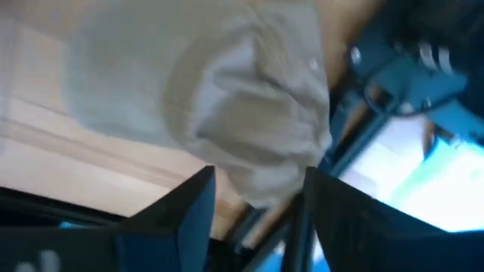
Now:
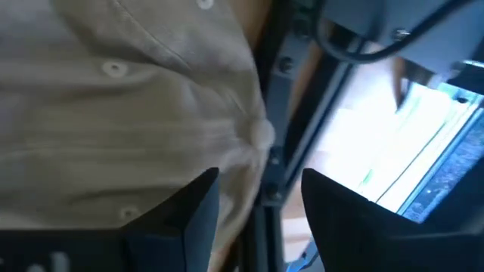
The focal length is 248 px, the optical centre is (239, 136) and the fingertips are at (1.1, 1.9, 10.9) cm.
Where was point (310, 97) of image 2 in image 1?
[355, 131]
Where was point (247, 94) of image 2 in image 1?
[322, 116]
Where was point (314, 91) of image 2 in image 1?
[360, 127]
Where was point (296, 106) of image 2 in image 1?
[345, 135]
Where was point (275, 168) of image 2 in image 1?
[326, 164]
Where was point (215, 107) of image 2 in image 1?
[305, 117]
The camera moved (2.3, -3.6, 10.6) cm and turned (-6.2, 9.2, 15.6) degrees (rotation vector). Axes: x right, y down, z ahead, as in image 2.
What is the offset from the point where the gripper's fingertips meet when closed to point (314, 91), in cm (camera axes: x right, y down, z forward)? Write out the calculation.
In image 1: (360, 127)
Lens distortion: small
Without the rotation = (360, 127) rotated by (6.2, -9.2, -15.6) degrees = (306, 76)
Parallax in y = 76 - 91 = -15 px
Pixels from centre = 76 - 136 = -60 px
Depth = (focal length * move down - pixels from centre * move ahead) / parallax = (248 * (-3.6) - (-60) * 10.6) / (-15) = (-892.8 - (-636)) / (-15) = -256.8 / (-15) = 17.1 cm
Right of the camera = (x - centre x) * depth / focal length = (314 - 239) * 17.1 / 248 = 5.2 cm
Down from the camera = (y - centre y) * depth / focal length = (91 - 136) * 17.1 / 248 = -3.1 cm
From the fingertips = (right, down, depth) - fingertips = (5.2, -3.1, 17.1) - (1.1, 1.9, 10.9) = (4.1, -5.0, 6.2) cm
If I closed now, would that point be between the fingertips? no
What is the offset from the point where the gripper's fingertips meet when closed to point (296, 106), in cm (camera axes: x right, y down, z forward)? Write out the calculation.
In image 1: (345, 135)
Lens distortion: small, but the parallax is too slight for a reliable depth
Depth by eye ~ 18.5 cm
Right of the camera = (x - centre x) * depth / focal length = (296 - 239) * 18.5 / 248 = 4.3 cm
Down from the camera = (y - centre y) * depth / focal length = (106 - 136) * 18.5 / 248 = -2.2 cm
From the fingertips = (right, down, depth) - fingertips = (4.3, -2.2, 18.5) - (1.1, 1.9, 10.9) = (3.2, -4.1, 7.6) cm
If I closed now, would that point be between the fingertips? no
